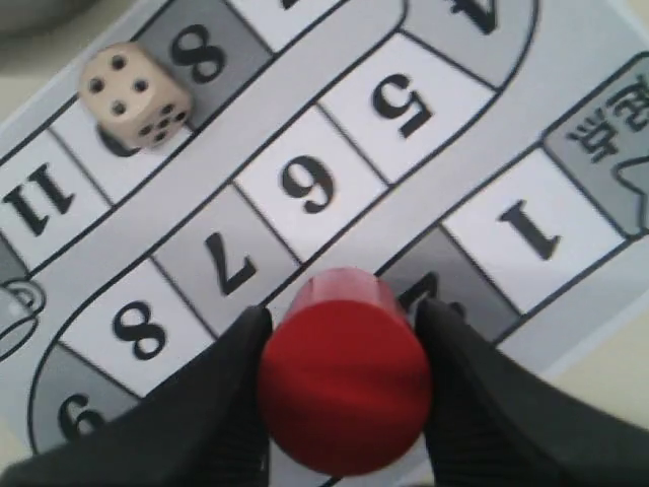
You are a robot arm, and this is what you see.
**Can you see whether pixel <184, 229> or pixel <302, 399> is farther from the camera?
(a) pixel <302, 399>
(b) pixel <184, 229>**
(b)

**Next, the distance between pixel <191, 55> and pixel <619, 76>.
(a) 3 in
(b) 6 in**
(b)

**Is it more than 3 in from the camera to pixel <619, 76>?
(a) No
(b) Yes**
(b)

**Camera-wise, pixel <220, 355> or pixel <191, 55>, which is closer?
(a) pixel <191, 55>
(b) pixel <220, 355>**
(b)

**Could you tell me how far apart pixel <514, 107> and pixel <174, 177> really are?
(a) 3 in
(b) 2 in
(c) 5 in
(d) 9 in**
(c)

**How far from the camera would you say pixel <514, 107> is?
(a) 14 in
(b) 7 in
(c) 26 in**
(b)

